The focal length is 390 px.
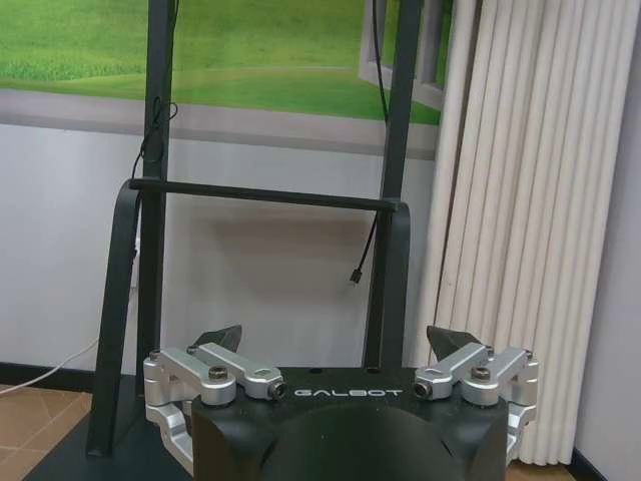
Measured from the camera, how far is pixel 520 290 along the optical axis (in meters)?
0.84

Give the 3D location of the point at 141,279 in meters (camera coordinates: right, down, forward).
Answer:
(-0.385, 0.080, 0.873)

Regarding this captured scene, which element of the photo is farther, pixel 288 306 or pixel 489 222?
pixel 288 306

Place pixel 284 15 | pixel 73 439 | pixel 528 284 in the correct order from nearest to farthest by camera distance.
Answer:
1. pixel 73 439
2. pixel 528 284
3. pixel 284 15

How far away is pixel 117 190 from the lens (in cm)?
98.8

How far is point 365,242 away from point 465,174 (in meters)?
0.29

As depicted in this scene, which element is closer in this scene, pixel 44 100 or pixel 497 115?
pixel 497 115

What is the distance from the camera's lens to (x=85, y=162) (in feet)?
3.22

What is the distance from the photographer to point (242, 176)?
979 mm

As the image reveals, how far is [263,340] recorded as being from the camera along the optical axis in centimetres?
103.4

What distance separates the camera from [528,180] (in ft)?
2.68

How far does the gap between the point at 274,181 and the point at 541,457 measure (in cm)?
89.3

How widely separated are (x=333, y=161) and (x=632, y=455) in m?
0.87

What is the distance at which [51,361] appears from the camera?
1054 mm

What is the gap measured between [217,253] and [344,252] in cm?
32.3

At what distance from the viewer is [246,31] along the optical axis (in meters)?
0.93

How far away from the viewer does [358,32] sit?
0.93 m

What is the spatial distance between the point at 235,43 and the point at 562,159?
30.67 inches

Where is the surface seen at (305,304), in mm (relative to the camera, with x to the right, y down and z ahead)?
(-21, 158, 1019)

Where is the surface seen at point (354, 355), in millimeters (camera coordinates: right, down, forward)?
(105, 296, 1034)

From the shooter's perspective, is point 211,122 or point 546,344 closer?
point 546,344

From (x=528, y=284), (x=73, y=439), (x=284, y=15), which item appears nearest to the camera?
(x=73, y=439)

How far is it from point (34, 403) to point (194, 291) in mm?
487
